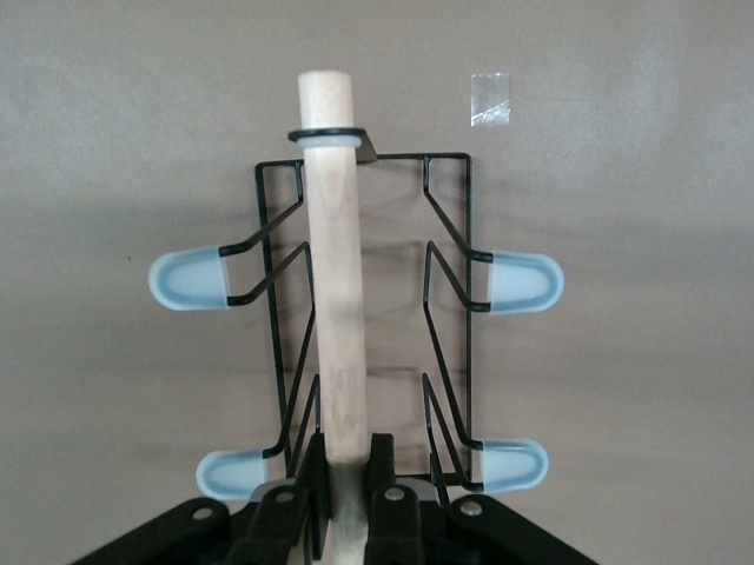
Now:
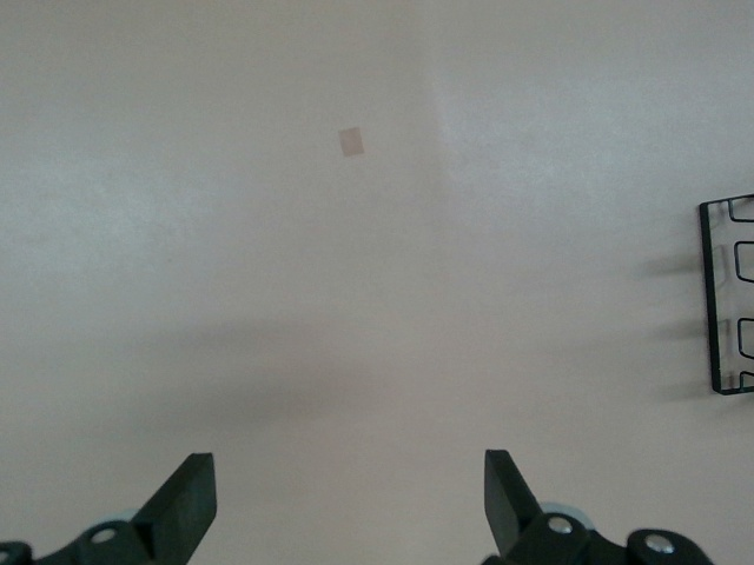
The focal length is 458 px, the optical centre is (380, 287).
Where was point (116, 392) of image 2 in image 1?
[21, 454]
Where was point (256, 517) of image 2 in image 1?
out of view
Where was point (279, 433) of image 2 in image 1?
hidden
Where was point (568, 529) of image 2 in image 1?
on the gripper
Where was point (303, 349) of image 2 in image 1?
hidden
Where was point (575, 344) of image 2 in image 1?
out of view
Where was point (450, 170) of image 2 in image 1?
[656, 186]
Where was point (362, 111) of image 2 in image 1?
[525, 46]
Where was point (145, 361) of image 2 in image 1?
[75, 415]
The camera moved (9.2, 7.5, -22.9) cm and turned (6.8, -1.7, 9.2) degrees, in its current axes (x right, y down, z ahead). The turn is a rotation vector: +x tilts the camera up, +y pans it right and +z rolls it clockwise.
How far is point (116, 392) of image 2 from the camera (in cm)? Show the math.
Same point in image 1: (21, 454)
Lens distortion: small
Without the rotation = (21, 454) rotated by (-6.8, 1.7, -9.2) degrees = (58, 572)
Shift in y = 572 − 392 = 180 px
Pixels from centre = 572 − 287 = 285 px
Depth = (focal length × move down − pixels from centre × move ahead) ÷ shift = (458 × 7.5 − 285 × (-22.9)) ÷ 180 = (3435 − (-6526.5)) ÷ 180 = 9961.5 ÷ 180 = 55.3 cm
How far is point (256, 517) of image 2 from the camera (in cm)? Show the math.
Same point in image 1: out of view, so can't triangulate
Depth by eye ≈ 57.0 cm
